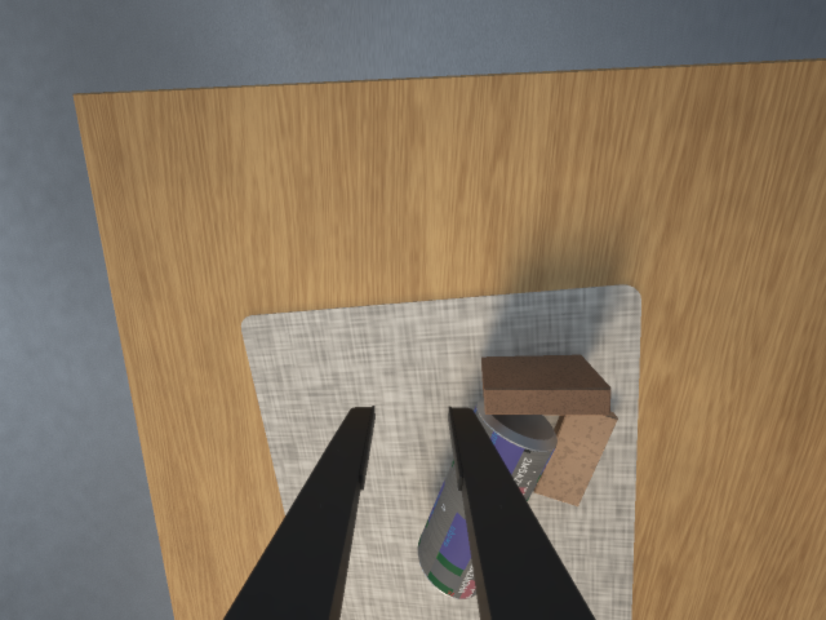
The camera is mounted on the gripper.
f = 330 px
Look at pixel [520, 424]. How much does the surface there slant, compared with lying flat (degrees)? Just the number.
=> 90
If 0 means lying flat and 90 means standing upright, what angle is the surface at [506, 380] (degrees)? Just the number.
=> 90
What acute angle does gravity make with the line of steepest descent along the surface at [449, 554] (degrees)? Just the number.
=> 67
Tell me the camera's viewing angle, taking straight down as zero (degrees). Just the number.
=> 16
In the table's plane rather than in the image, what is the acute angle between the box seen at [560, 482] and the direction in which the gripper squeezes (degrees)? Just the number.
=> 77
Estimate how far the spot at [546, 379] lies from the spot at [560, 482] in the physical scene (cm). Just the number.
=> 9.9
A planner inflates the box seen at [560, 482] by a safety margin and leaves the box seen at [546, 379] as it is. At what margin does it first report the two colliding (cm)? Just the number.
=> 1.6
